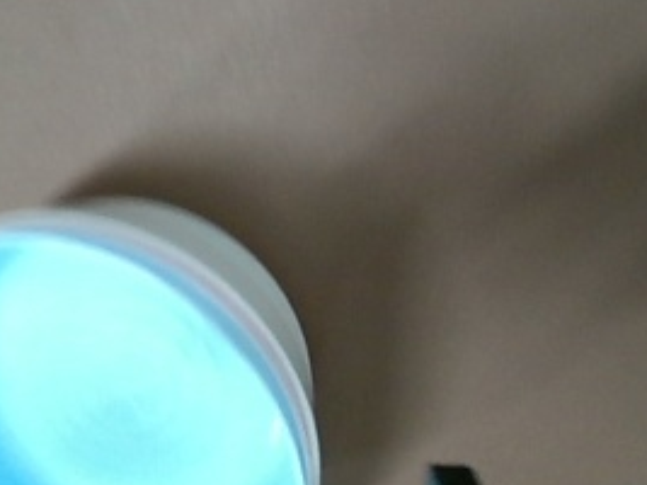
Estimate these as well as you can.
[INFO] the blue bowl at (93, 452) distance from viewpoint (centimetres): 28.3
[INFO] the point at (253, 328) depth value (centimetres): 22.0
[INFO] depth reading for the point at (381, 168) (centimetres): 24.7
[INFO] depth to the point at (100, 394) (centimetres): 27.6
[INFO] the point at (202, 117) range from camera (centimetres): 25.1
[INFO] depth reading for the point at (342, 56) (centimetres): 23.9
[INFO] Distance (the blue bowl at (93, 452), the point at (61, 144)) (centimetres): 9.3
[INFO] lens-to-point at (444, 200) distance (centimetres): 24.7
